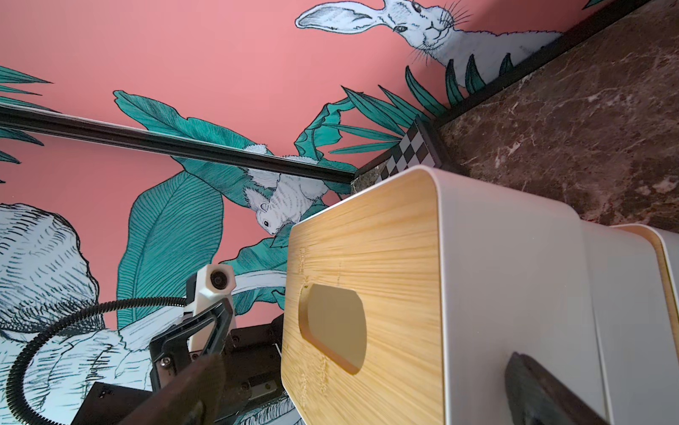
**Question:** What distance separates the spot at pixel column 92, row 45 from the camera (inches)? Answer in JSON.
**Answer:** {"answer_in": 17.3}

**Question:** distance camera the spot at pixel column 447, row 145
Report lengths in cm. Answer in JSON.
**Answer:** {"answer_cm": 48.1}

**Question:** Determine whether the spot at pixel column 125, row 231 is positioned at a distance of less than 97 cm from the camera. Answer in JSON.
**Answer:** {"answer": true}

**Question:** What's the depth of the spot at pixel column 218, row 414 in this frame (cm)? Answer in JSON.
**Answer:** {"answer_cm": 23.4}

